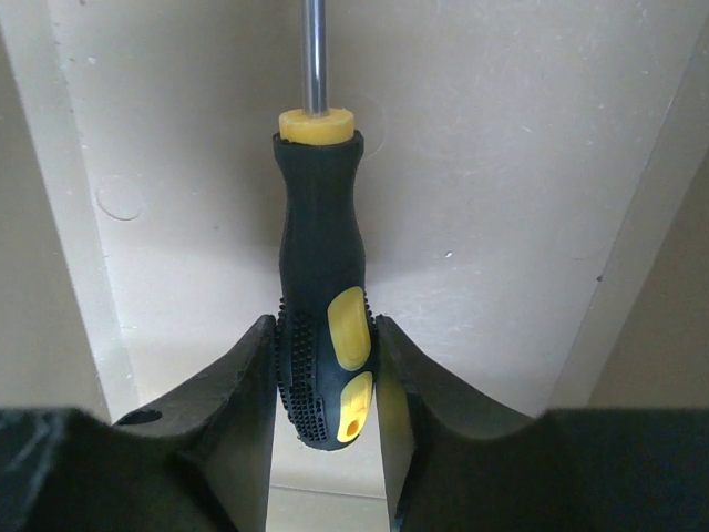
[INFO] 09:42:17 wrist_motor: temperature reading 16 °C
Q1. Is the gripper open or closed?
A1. Closed on an object

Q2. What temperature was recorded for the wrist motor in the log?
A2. The recorded wrist motor temperature was 16 °C.

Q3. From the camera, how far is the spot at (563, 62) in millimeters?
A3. About 127mm

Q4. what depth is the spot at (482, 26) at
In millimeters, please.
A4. About 124mm

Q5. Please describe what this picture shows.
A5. The picture shows a gripper holding a screwdriver by its black and yellow handle above a pale, scuffed surface with raised sides.

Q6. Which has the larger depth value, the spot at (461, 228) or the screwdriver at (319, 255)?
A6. The spot at (461, 228)

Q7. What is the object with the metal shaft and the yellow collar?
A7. A screwdriver

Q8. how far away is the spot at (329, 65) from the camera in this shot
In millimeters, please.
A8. About 130mm

